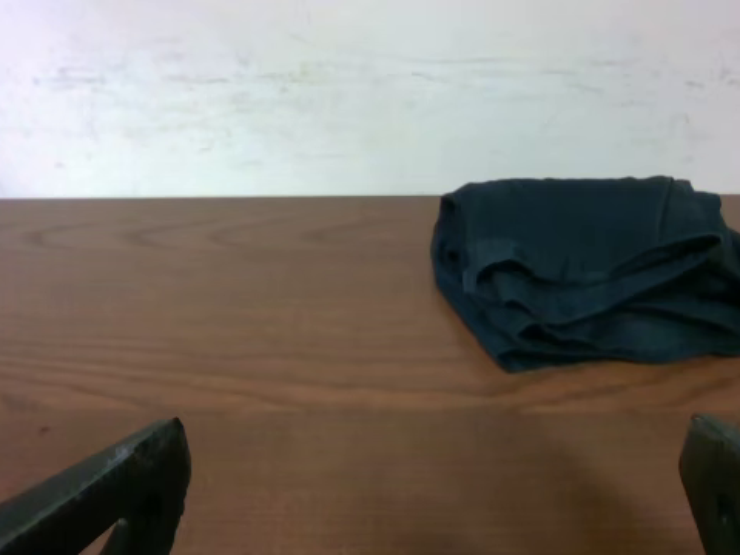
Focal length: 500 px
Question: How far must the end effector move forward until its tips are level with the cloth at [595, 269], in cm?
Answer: about 29.3 cm

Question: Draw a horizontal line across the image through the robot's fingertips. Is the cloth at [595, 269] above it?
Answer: yes

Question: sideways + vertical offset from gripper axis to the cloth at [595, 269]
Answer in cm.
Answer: right 12.8 cm, down 8.9 cm

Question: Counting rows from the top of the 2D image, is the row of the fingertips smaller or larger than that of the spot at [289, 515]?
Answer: smaller

